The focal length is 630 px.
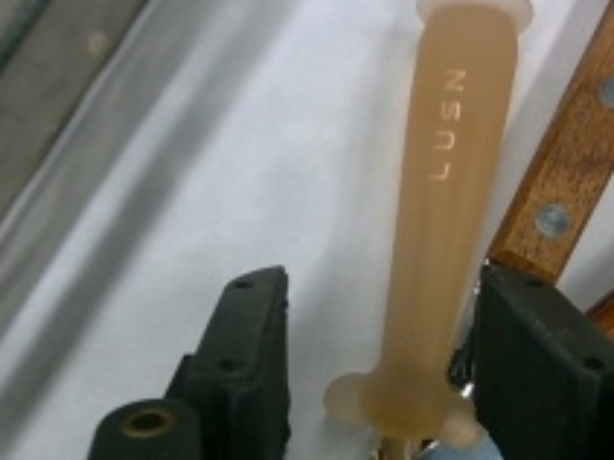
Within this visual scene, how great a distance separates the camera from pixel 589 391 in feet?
0.22

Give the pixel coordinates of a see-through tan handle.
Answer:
(452,199)

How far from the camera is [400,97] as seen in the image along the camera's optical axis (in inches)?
4.99

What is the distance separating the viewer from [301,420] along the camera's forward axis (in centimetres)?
11.9

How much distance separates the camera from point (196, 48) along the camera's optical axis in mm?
128

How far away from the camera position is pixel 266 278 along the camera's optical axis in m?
0.10

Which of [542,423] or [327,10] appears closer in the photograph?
[542,423]

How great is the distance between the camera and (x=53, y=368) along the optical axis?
0.398 ft

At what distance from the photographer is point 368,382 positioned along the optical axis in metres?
0.11

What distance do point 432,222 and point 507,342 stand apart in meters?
0.03

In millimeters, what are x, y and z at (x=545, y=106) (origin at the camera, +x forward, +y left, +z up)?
(126, -48, 25)

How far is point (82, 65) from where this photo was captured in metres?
0.12

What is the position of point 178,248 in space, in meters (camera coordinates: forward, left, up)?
(0.124, 0.025, -0.004)

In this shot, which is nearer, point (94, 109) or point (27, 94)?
point (27, 94)

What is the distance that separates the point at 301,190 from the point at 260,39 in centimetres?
3.1

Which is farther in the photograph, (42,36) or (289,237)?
(289,237)

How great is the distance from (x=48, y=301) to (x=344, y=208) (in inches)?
2.36

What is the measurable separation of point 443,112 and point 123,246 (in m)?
0.07
